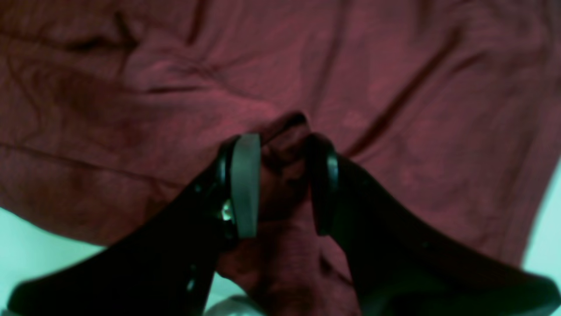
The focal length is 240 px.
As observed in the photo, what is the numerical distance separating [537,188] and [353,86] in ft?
0.437

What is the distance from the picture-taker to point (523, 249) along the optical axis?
0.490 feet

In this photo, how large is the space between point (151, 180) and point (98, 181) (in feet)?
0.092

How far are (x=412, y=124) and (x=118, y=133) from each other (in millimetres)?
165

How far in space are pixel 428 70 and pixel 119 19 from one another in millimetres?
184

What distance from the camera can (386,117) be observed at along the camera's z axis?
0.472ft

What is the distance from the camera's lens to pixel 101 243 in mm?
127

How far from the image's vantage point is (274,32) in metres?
0.143

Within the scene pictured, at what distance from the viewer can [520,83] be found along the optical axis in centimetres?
14.6

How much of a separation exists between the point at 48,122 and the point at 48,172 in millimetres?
26

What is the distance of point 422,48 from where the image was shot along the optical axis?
0.146 meters

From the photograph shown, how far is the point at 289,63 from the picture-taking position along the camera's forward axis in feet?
0.469

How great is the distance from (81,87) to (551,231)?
0.970 feet

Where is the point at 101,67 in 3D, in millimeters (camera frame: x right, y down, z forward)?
(-97, -49, 129)

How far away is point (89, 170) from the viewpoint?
124mm

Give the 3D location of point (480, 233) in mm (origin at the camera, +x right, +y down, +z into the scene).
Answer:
(123, 46, 147)

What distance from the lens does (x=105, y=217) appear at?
12.5 centimetres

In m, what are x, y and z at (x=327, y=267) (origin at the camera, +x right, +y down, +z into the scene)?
(0.025, 0.059, 0.130)
